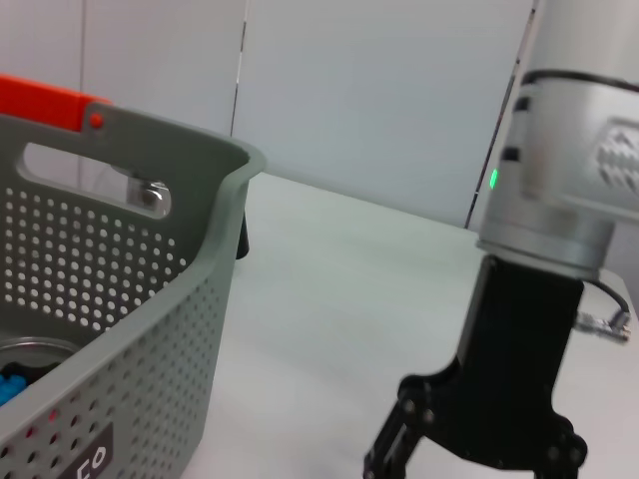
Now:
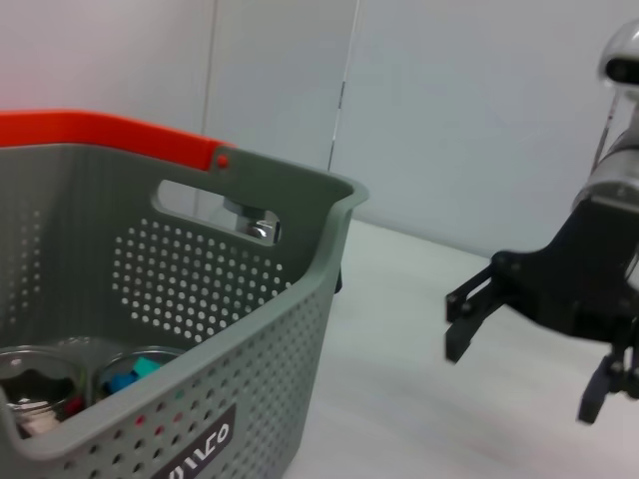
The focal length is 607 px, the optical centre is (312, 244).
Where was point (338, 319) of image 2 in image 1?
[246, 285]
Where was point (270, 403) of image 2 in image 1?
[159, 408]
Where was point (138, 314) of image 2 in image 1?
[12, 297]
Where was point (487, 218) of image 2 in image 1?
[397, 167]
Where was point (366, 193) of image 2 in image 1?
[264, 161]
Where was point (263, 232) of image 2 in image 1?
[158, 194]
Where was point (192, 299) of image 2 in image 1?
[73, 279]
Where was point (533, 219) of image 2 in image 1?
[441, 168]
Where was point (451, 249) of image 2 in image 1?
[362, 201]
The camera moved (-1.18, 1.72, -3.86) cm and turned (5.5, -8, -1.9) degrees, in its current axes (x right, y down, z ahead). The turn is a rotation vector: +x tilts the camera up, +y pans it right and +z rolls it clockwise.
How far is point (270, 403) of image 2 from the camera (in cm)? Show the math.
Match in image 1: (159, 408)
Lens distortion: small
With the camera's turn undone = (159, 408) rotated by (-5.5, 8, 1.9) degrees = (237, 463)
Parallax in y = 463 - 403 = 60 px
Pixels from centre = 463 - 244 = 219 px
Depth = (focal length × move down - pixels from centre × move ahead) / parallax = (607 × 1.72 - 219 × (-3.86)) / 60 = (1044.04 - (-845.34)) / 60 = 1889.38 / 60 = 31.5 cm
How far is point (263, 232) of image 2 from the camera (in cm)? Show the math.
Match in image 1: (158, 194)
Lens distortion: small
With the camera's turn undone = (158, 194) rotated by (-5.5, 8, 1.9) degrees = (247, 249)
Parallax in y = 249 - 232 = 17 px
Pixels from centre = 249 - 244 = 5 px
Depth = (focal length × move down - pixels from centre × move ahead) / parallax = (607 × 1.72 - 5 × (-3.86)) / 17 = (1044.04 - (-19.3)) / 17 = 1063.34 / 17 = 62.5 cm
